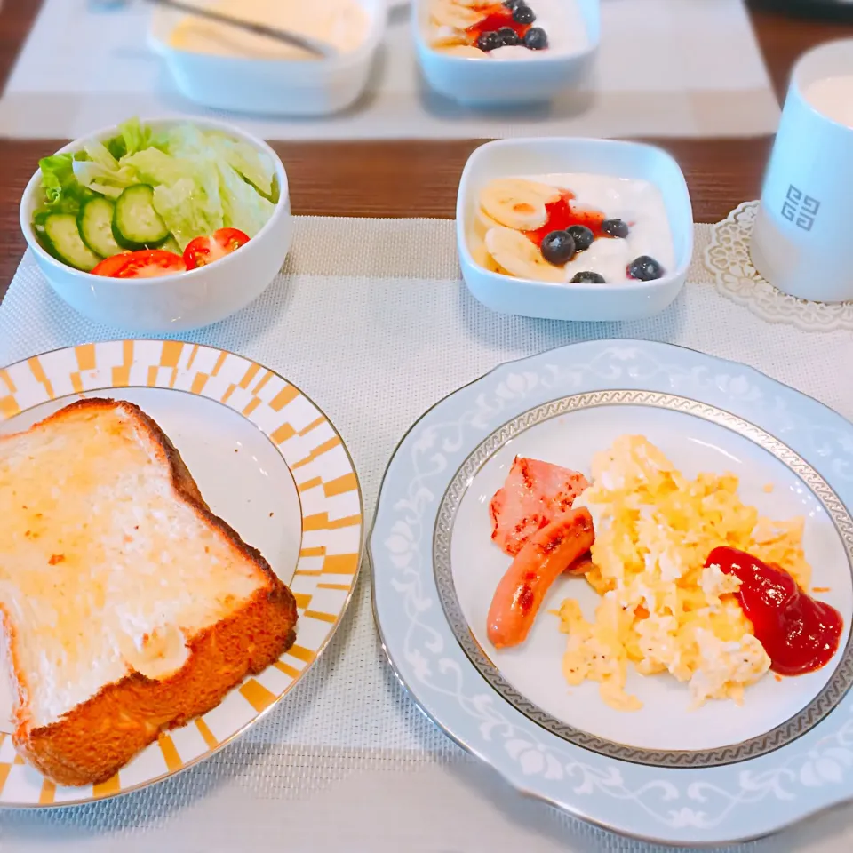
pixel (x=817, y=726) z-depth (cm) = 45
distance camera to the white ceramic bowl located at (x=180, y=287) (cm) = 55
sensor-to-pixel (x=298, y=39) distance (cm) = 71
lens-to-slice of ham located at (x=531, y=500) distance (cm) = 51
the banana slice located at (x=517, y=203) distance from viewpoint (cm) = 60
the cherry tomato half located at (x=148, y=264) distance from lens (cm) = 57
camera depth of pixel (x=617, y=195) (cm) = 62
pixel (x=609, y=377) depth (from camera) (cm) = 54
